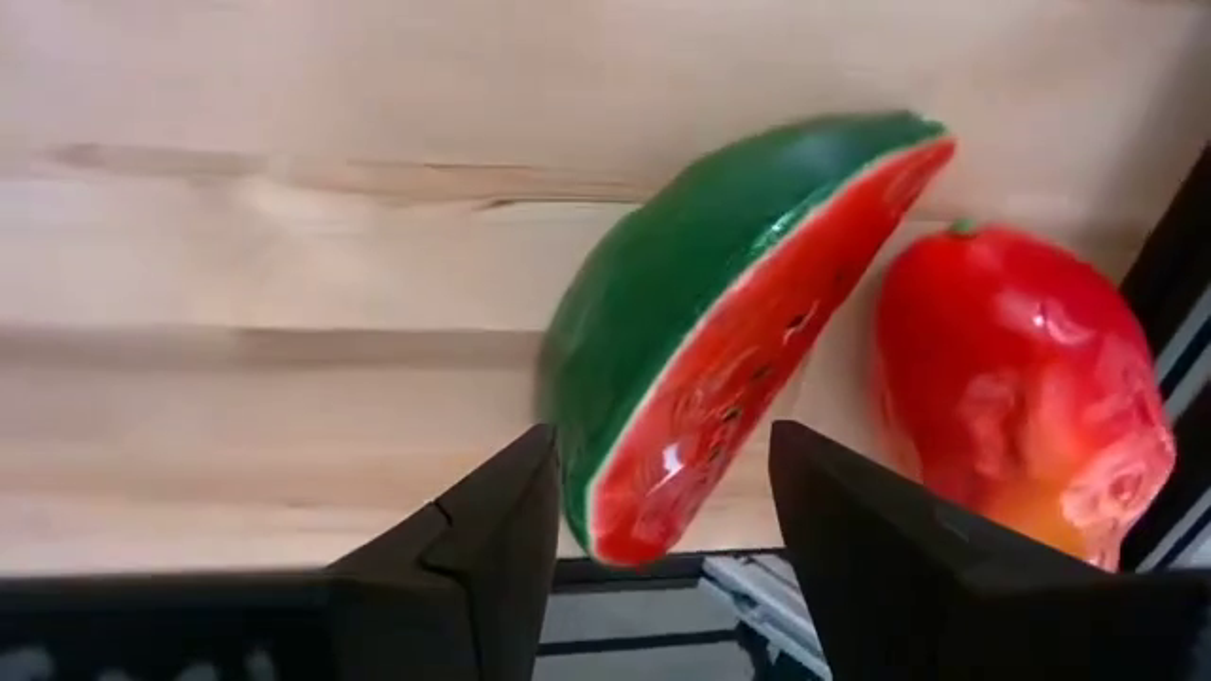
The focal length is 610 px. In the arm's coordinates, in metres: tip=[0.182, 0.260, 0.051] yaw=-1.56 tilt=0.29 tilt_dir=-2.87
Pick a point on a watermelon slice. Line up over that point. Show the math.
Watermelon slice: pixel (716, 277)
Where the gripper would land: (662, 375)
Error right in the image: about 0.011 m
Error up in the image: about 0.019 m
Image right, in the arm's axes = (cos(yaw), sin(yaw)) = (cos(-1.56), sin(-1.56)) = (0.011, -1.000)
Image up, in the arm's axes = (-sin(yaw), cos(yaw)) = (1.000, 0.011)
Move = error right * image right + error up * image up = 0.011 * (0.011, -1.000) + 0.019 * (1.000, 0.011) = (0.019, -0.011) m
Target = tip + move = (0.182, 0.260) + (0.019, -0.011) = (0.201, 0.249) m
Length of the move = sqrt(0.019^2 + (-0.011)^2) = 0.022 m
Lined up to begin with (within 0.02 m)? 0.022 >= 0.02, so no
